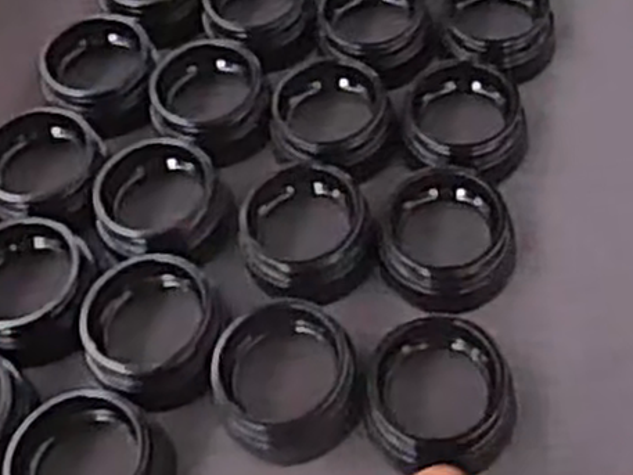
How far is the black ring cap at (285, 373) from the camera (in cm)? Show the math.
Opposite edges: (285, 300), (285, 466)
Physical size ≈ 7.5 cm
Apparent size = 466 - 300 = 166 px
Focal length ≈ 1020 px
Depth = focal length × physical size / apparent size = 1020 × 7.5 / 166 = 46.1 cm
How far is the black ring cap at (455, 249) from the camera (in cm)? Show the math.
Opposite edges: (446, 168), (446, 313)
Physical size ≈ 7.1 cm
Apparent size = 313 - 168 = 145 px
Depth = focal length × physical size / apparent size = 1020 × 7.1 / 145 = 49.9 cm
